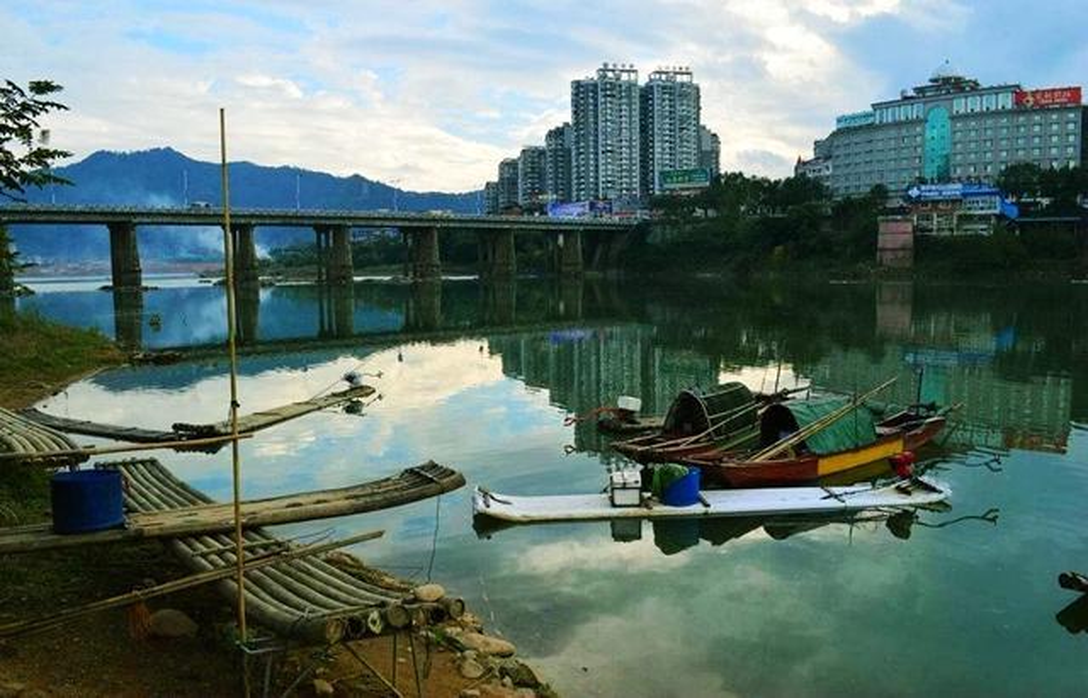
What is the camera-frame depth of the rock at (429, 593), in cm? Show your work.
Edges: (413, 595), (445, 589)
True size parallel to the image plane: about 34.7 cm
Size in the image = sqrt((445 - 413)^2 + (595 - 589)^2) = 33 px
Focal length: about 910 px
Distance from the camera = focal length * true size / size in the image = 910 * 34.7 / 33 = 956.9 cm
